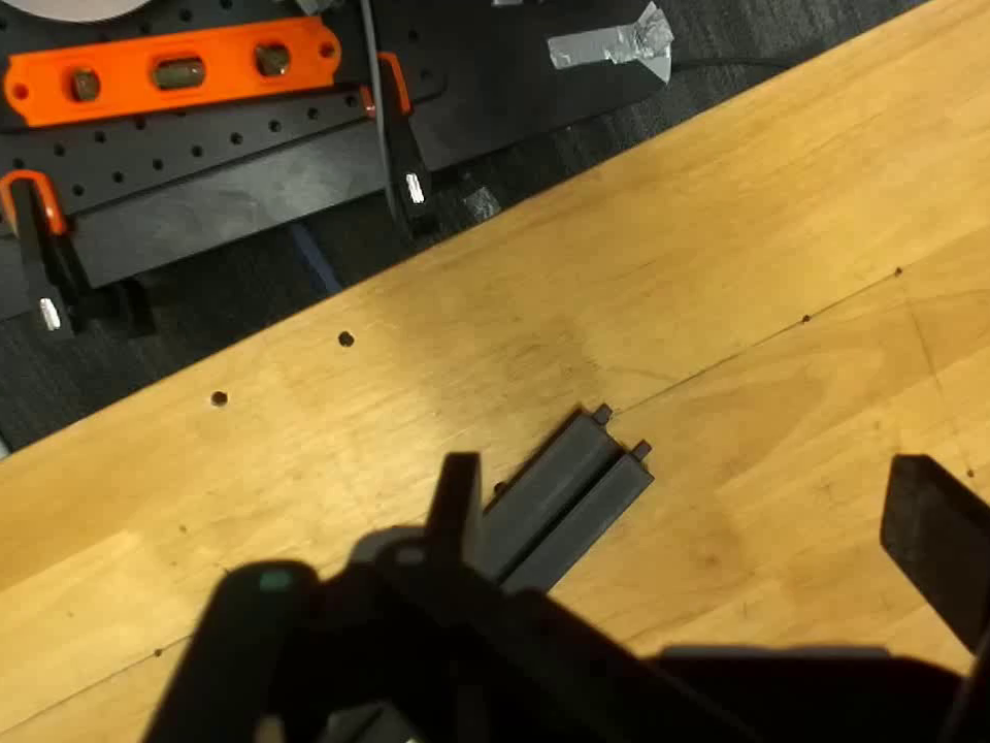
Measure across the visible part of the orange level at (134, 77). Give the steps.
Actual size ≈ 20.0 cm
Endpoints: (3, 95), (341, 50)
Size in the image = √((341 − 3)² + (95 − 50)²) = 341 px
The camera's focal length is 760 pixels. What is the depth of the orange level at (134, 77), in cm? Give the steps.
Distance from the camera = focal length × actual size ÷ size in the image = 760 × 20.0 ÷ 341 = 44.6 cm
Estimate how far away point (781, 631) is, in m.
0.512
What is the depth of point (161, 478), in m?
0.443
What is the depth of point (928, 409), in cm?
50.1
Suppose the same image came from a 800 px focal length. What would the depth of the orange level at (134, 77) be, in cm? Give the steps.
Distance from the camera = focal length × actual size ÷ size in the image = 800 × 20.0 ÷ 341 = 46.9 cm
